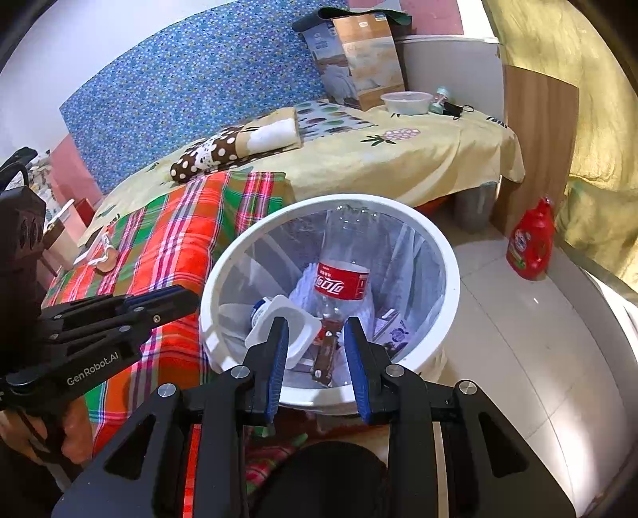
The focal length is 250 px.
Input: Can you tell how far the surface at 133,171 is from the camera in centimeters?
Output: 120.1 centimeters
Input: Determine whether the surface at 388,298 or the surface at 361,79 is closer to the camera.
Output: The surface at 388,298
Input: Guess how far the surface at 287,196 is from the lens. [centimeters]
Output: 55.5 centimeters
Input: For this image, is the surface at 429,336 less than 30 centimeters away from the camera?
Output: Yes
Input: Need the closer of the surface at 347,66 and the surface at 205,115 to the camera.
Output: The surface at 347,66
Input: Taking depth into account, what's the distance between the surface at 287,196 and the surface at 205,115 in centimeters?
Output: 108.4 centimeters
